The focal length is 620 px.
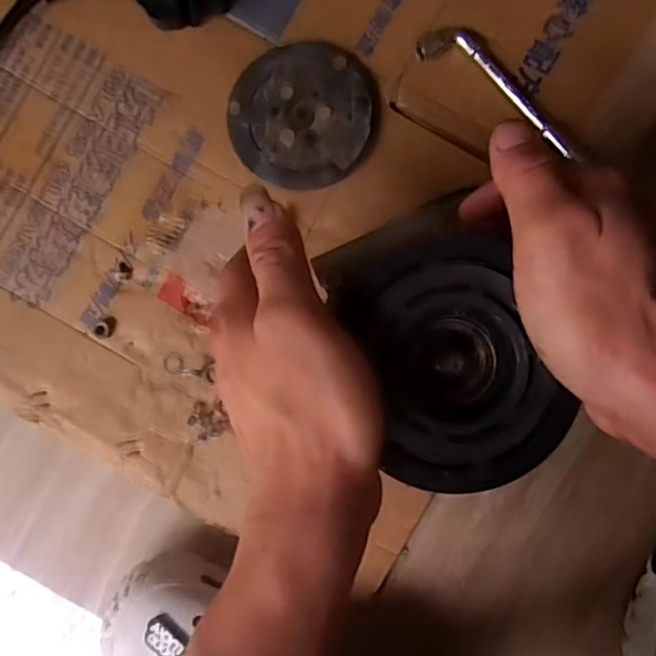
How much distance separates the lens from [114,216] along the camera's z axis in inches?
17.59

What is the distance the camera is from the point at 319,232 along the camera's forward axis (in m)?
0.442

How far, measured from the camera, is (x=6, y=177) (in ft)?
1.484

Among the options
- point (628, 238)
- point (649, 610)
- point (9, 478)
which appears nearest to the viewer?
point (628, 238)

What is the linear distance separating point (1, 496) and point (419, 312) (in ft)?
1.237

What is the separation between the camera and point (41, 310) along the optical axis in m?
0.448

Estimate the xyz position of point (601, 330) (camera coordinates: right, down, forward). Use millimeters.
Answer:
(96, 1, 216)

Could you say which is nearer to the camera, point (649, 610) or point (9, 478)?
point (649, 610)

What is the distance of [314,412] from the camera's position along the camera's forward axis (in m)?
0.223

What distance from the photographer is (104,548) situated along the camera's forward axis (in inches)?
18.11

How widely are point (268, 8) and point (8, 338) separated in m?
0.305

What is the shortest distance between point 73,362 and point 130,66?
0.716 ft

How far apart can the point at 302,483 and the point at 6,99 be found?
0.395 meters

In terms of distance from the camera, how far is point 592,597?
18.01 inches

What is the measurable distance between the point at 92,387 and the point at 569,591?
0.383 meters

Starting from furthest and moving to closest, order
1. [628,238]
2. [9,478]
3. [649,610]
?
[9,478] > [649,610] > [628,238]

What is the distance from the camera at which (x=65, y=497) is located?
460mm

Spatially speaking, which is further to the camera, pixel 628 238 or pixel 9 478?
pixel 9 478

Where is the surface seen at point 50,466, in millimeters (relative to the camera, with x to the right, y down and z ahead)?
(-205, 102, 455)

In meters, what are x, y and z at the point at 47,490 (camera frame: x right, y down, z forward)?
(-0.210, 0.121, 0.460)

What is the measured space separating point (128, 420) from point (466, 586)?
27.6 centimetres

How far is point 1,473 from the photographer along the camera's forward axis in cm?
45.6

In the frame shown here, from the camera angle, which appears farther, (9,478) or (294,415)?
(9,478)
